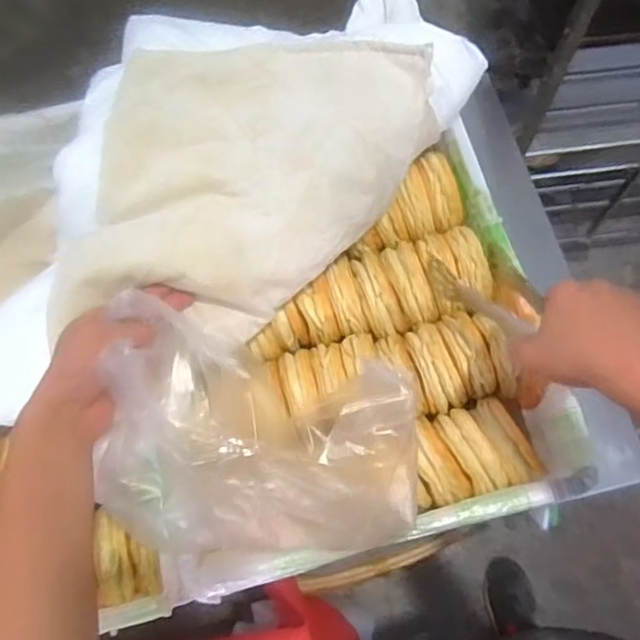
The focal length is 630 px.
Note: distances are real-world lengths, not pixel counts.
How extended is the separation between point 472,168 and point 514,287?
0.511ft

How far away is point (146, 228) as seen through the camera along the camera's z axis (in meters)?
0.594

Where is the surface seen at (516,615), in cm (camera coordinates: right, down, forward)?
(42.4, 63.9, 136.9)

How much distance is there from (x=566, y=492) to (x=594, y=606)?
1.010 m

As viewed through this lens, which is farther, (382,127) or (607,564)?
(607,564)

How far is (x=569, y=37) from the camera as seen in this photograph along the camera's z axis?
3.060 feet

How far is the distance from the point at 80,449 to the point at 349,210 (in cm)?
33.4

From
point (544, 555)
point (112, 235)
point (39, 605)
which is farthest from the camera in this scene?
point (544, 555)

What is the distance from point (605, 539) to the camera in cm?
152.2

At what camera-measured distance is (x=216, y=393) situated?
0.569m

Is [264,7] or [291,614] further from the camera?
[264,7]

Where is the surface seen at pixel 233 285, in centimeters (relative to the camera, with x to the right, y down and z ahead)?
(-8.3, -3.3, 60.3)

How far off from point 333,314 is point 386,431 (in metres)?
0.253

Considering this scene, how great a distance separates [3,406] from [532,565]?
1.227 metres

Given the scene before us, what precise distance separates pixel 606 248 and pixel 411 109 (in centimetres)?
123.4

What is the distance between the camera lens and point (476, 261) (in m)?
0.706

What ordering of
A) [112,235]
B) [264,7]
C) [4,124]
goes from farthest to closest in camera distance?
[264,7], [4,124], [112,235]

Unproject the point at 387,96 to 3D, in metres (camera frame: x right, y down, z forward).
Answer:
(0.067, -0.224, 0.633)

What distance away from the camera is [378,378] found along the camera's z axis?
0.492m

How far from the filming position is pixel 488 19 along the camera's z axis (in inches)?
51.51

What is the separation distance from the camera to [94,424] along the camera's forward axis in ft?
1.673

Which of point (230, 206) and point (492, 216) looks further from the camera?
point (492, 216)

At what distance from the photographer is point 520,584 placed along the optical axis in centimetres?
141.7
